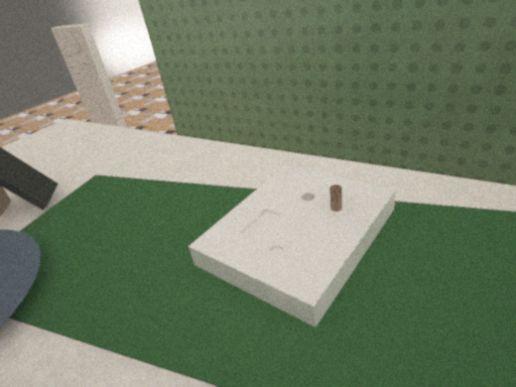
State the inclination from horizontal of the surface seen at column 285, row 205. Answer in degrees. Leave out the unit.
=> 0
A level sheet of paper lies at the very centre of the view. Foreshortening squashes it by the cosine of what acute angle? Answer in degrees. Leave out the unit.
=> 57
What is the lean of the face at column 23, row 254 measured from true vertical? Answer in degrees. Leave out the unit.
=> 83
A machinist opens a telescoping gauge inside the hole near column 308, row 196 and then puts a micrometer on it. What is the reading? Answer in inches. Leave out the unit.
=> 0.6
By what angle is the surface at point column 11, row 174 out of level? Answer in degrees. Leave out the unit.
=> 58
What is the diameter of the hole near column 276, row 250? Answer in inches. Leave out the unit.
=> 0.5
